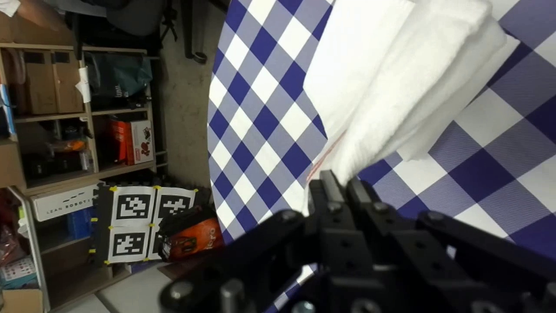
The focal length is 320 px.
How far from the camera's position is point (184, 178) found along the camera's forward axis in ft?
7.000

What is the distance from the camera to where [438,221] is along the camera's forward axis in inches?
4.72

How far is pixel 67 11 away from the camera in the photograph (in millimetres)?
1450

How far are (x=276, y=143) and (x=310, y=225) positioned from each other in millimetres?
391

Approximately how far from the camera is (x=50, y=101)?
65.47 inches

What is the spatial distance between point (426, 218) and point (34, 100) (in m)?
1.995

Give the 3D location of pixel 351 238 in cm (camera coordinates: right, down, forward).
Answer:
(2.4, 2.6, 10.1)

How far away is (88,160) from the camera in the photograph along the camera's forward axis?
187.3cm

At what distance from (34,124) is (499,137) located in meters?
2.085

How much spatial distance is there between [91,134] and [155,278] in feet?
3.268

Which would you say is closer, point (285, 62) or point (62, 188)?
point (285, 62)

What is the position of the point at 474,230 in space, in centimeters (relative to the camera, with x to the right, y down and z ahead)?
(7.2, 2.7, 11.6)

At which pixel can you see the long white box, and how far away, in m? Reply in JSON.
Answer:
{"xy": [65, 202], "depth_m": 1.666}

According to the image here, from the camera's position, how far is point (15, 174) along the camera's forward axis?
151.7 centimetres

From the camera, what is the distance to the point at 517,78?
0.968 feet

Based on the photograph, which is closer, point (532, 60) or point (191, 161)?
point (532, 60)

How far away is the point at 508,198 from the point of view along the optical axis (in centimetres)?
31.7
